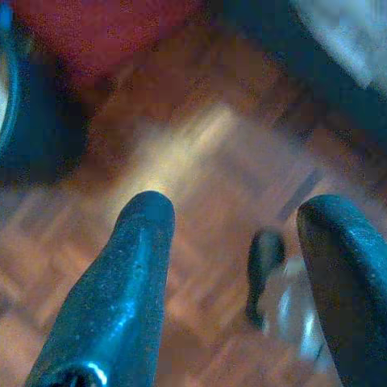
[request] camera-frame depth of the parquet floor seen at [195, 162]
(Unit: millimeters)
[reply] 645
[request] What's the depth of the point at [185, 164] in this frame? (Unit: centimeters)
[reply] 64.6
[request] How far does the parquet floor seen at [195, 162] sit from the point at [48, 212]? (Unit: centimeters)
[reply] 31.7
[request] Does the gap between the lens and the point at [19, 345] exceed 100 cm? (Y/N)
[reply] N
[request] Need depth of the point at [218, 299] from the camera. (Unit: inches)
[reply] 25.7
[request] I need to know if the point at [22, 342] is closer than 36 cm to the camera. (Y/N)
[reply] N
